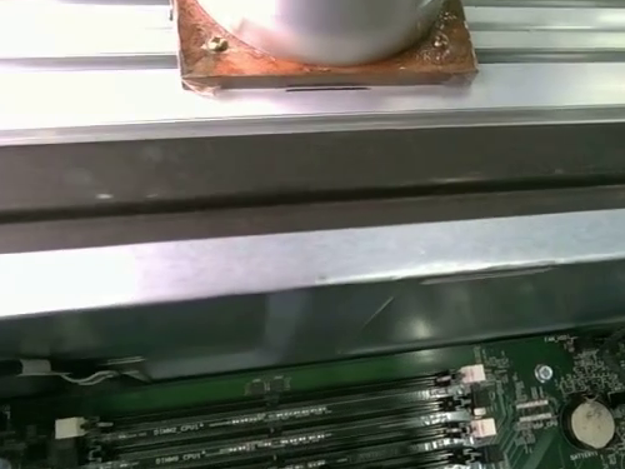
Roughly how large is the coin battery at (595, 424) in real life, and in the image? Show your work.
True span: about 2.3 cm
Edge pixels: (563, 424), (615, 424)
Span in the image = 615 - 563 = 52 px
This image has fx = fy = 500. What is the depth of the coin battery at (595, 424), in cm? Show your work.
Distance = focal length * true span / span in the image = 500 * 2.3 / 52 = 22.1 cm
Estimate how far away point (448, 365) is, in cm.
20.7
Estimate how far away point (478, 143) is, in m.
0.060
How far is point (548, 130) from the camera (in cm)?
6.2
